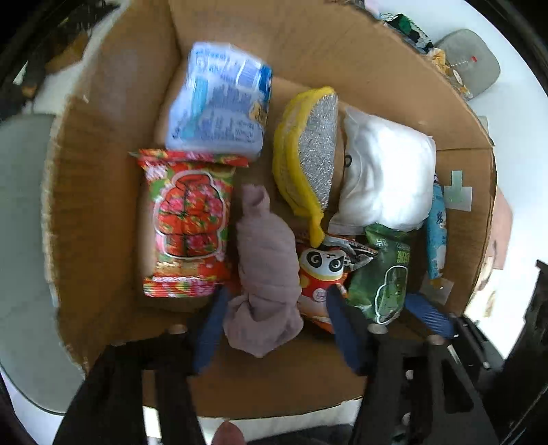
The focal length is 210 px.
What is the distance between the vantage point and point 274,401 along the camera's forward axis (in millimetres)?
110

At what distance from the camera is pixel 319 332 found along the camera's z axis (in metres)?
0.199

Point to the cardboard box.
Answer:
(103, 205)

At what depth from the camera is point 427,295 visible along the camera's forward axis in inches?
8.73

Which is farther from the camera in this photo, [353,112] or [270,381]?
[353,112]

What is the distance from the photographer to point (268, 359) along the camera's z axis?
15.1 centimetres

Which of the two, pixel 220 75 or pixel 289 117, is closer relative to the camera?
pixel 220 75

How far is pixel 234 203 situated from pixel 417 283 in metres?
0.263

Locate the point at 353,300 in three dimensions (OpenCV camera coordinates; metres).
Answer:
(0.081, 0.069, 0.196)

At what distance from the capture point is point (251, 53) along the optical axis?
122mm

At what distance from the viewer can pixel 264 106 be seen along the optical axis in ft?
0.473

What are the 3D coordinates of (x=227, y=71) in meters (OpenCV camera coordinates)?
(-0.036, -0.124, 0.124)

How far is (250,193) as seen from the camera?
0.161 m

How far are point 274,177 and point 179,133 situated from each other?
0.090m

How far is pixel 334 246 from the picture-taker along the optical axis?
0.595 ft

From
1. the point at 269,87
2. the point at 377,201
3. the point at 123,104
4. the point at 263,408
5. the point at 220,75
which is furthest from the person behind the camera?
the point at 377,201

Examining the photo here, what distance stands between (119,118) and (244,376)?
0.181 m

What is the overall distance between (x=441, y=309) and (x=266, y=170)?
27.2 cm
